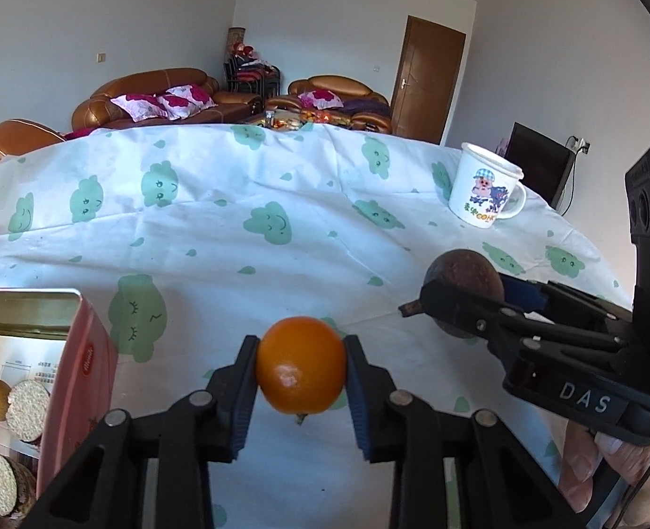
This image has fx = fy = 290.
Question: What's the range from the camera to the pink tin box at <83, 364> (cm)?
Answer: 9.2

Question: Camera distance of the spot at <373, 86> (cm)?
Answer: 355.0

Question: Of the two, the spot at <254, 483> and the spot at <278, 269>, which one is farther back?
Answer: spot at <278, 269>

